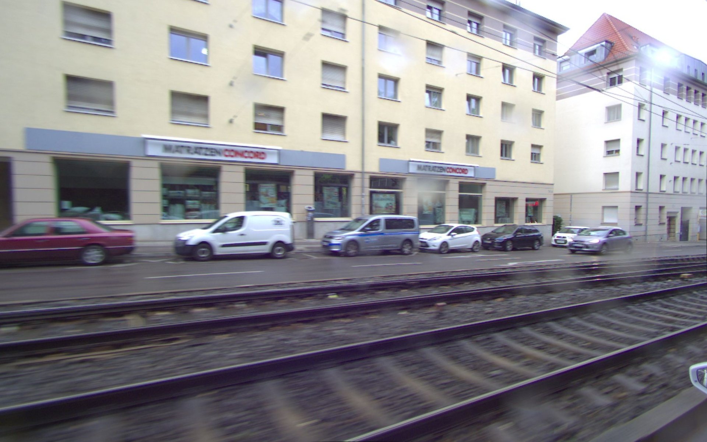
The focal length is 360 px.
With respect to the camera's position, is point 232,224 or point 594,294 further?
point 232,224

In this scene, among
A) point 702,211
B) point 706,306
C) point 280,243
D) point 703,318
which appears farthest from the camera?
point 702,211

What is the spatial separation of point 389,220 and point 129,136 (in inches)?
467

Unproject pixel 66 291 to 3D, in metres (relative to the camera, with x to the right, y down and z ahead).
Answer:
(-8.54, 1.92, 10.70)

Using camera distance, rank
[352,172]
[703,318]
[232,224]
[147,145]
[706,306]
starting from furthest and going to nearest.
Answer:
[352,172] > [147,145] > [232,224] > [706,306] > [703,318]

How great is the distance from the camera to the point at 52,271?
1057cm

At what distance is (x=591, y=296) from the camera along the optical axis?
6711mm

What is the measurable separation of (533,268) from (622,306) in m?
3.99

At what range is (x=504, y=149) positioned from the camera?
29246mm

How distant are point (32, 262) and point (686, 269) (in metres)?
19.1

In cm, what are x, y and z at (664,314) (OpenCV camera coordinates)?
(531, 150, 624)

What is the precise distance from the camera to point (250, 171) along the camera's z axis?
40757mm

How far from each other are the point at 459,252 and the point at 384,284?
956 centimetres

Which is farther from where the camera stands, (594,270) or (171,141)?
(171,141)

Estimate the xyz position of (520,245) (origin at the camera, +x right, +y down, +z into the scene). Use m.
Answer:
(10.18, 1.31, 22.53)

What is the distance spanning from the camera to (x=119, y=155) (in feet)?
51.7

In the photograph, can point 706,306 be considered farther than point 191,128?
No

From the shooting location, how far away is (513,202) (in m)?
29.2

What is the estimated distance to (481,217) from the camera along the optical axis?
27313 millimetres

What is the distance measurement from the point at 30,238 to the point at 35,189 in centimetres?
523

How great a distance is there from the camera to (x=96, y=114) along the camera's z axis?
592 inches

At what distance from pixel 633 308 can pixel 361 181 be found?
16235 mm

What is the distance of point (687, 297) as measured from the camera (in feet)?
25.0
